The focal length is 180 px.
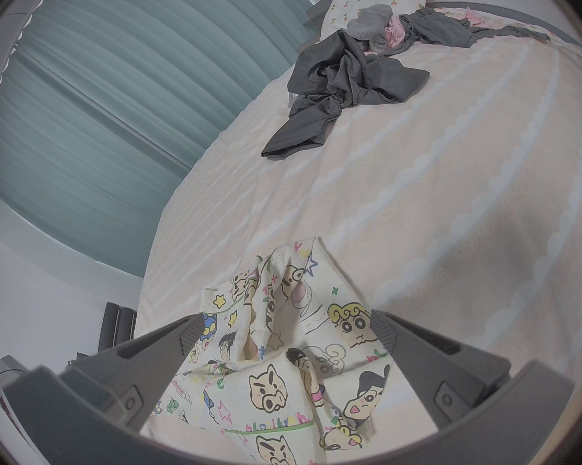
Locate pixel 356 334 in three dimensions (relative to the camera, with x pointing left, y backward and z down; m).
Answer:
(-0.057, -0.138, 0.088)

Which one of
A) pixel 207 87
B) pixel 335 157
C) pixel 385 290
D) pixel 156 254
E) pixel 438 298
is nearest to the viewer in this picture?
pixel 438 298

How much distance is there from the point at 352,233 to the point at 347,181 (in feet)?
0.236

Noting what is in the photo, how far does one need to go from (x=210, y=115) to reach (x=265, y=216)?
1.324 m

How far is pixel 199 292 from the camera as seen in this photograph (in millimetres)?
324

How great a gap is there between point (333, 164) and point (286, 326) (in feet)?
0.712

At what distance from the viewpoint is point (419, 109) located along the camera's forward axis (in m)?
0.184

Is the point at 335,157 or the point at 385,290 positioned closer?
the point at 385,290

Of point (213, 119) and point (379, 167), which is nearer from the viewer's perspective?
point (379, 167)

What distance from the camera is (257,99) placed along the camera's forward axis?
86.0cm

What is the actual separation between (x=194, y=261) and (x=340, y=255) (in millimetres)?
366

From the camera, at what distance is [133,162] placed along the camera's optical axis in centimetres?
108.3

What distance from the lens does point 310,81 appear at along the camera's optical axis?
280mm

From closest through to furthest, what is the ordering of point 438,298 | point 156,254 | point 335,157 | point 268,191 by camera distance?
point 438,298, point 335,157, point 268,191, point 156,254

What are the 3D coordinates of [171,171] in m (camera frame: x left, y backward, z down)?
(1.013, -1.272, -0.518)

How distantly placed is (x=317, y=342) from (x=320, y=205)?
0.155m

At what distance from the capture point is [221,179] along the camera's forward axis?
1.735 ft

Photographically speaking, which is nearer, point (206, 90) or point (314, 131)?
point (314, 131)

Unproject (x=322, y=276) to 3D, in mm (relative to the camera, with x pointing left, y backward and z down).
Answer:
(-33, -182, 46)

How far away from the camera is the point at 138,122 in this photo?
0.913 m

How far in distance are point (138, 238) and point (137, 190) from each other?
61.0cm

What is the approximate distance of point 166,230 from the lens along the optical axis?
791mm

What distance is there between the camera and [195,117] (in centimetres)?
108.1
